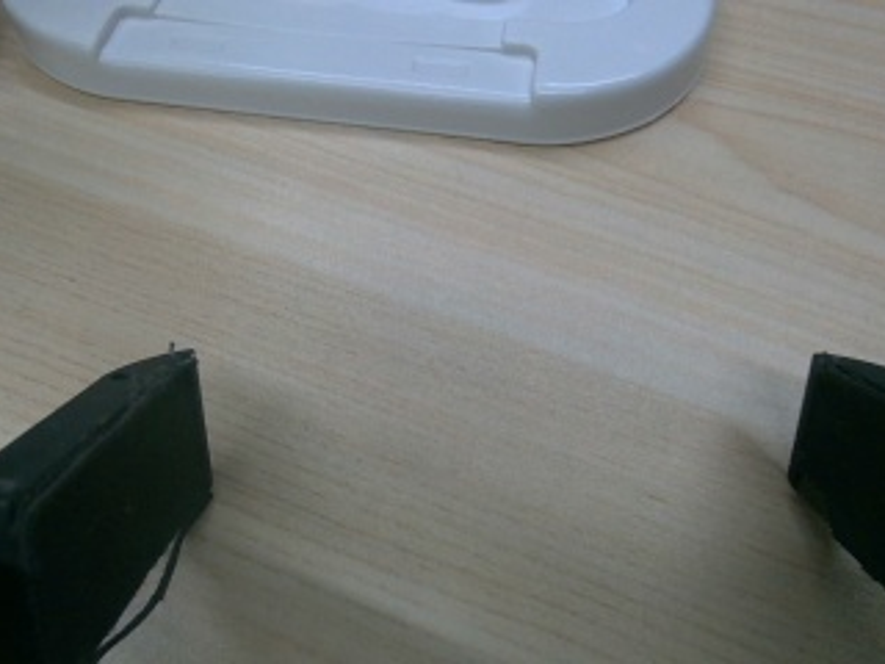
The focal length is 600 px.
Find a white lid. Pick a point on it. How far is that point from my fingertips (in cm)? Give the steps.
Where the fingertips would meet: pixel (491, 366), depth ~ 11.2 cm
White lid: pixel (413, 53), depth ~ 12.9 cm
Forward = object depth - fingertip depth = 12.9 - 11.2 = 1.7 cm
Right of the fingertips ~ -1.5 cm
Down from the fingertips ~ -6.6 cm
Total distance = sqrt(forward**2 + right**2 + down**2) = sqrt(1.7**2 + (-1.5)**2 + (-6.6)**2) = 7.0 cm
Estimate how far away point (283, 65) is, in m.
0.13
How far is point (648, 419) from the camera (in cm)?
10.2
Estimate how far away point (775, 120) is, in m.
0.13
